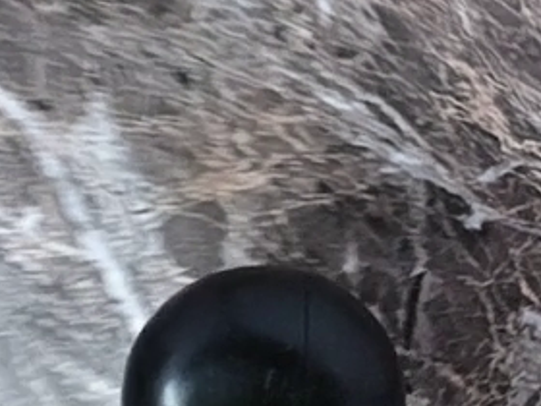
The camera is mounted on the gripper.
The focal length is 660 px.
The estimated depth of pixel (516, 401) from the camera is 0.137 metres.
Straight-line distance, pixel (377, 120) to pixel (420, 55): 0.018 metres.
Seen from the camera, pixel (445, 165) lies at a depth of 0.140 metres.
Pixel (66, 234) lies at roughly 0.145 metres from the camera.
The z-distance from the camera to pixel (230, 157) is 0.143 metres.
